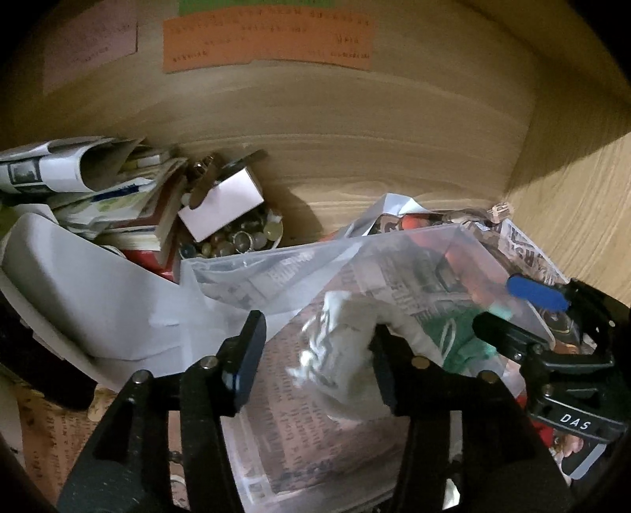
Question: Quick one: depth of the green cloth near [454, 336], in centimetres? Tell me briefly.
Answer: 19.3 cm.

Question: If you measured from the camera, would the small box near [221, 205] or the white cloth pouch near [347, 355] be closer? Tell me briefly.
Answer: The nearer one is the white cloth pouch.

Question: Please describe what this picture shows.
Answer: Black gripper fingers reach over a translucent plastic bin holding a crumpled white item and a green item, with papers, books and other clutter around it against a wooden panel.

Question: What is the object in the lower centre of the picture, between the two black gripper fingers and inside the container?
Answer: A crumpled white cloth-like bundle

Question: What is the depth value of the wooden back wall near [355, 150], in centimetres? Tell me briefly.
Answer: About 25.8 cm from the camera.

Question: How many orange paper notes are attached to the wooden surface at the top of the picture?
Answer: One

